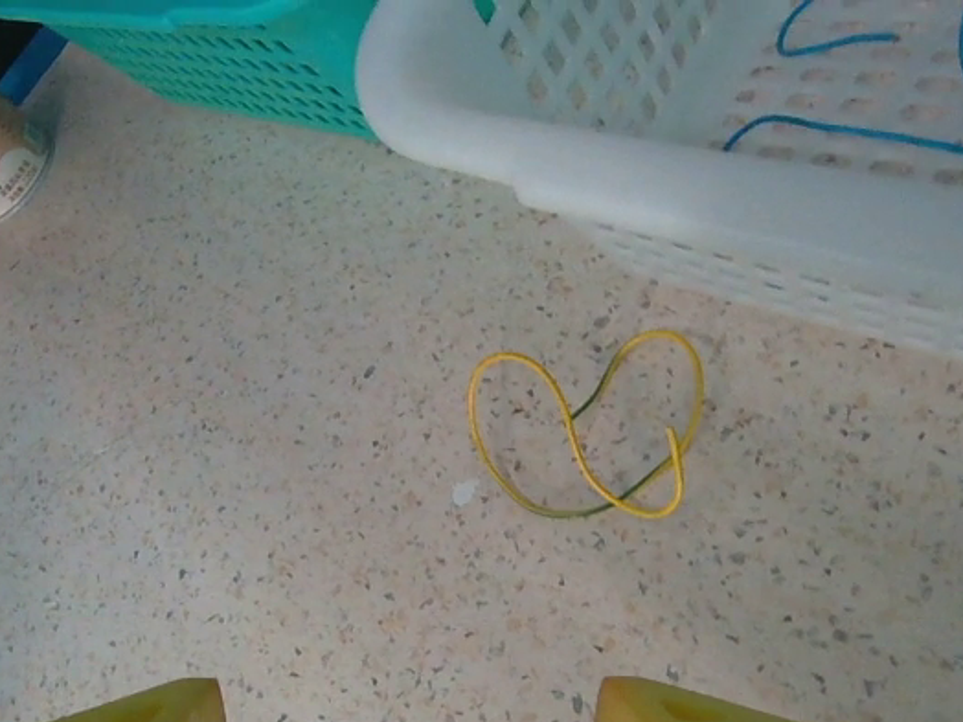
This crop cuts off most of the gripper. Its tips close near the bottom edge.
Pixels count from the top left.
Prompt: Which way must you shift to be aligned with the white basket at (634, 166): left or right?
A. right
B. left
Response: A

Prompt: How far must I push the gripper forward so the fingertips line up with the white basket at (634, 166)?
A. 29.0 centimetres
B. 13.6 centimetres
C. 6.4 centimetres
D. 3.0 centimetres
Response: C

